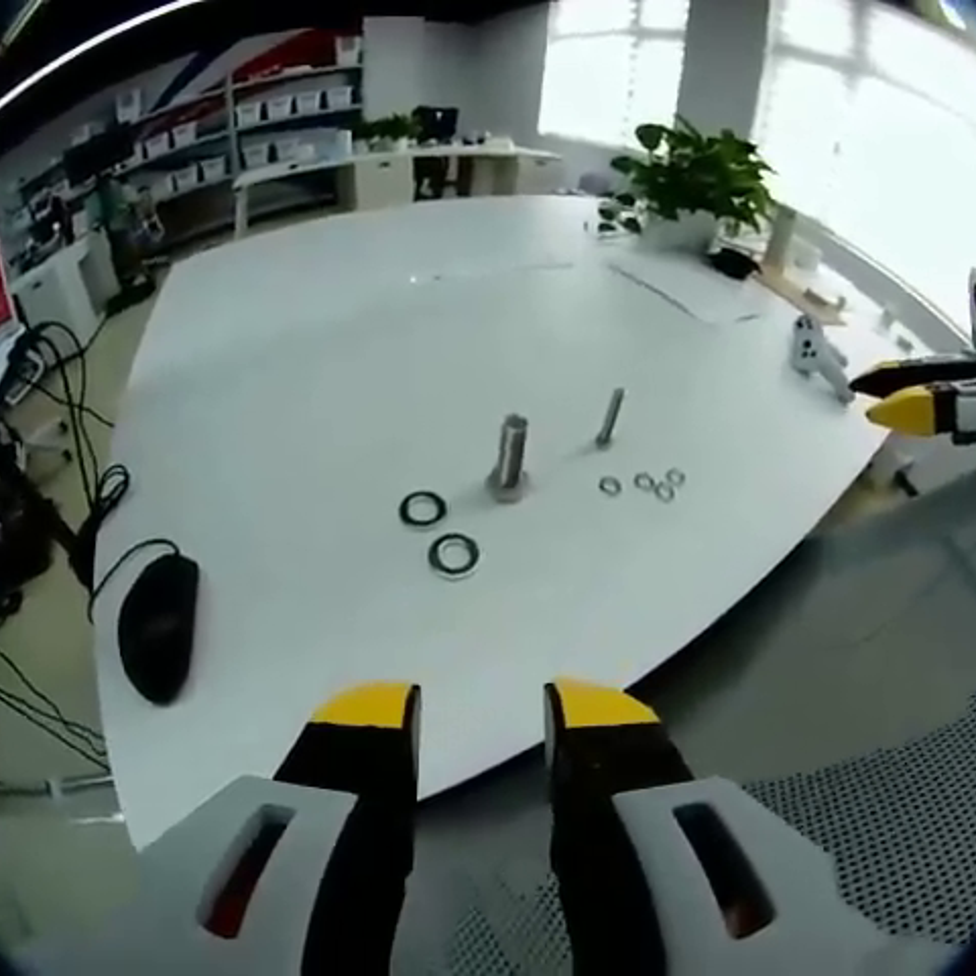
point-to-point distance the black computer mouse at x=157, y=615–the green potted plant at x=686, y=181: 44.8 inches
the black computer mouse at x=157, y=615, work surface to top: 1.3 inches
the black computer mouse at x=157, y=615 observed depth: 8.8 inches
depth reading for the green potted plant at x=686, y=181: 27.0 inches
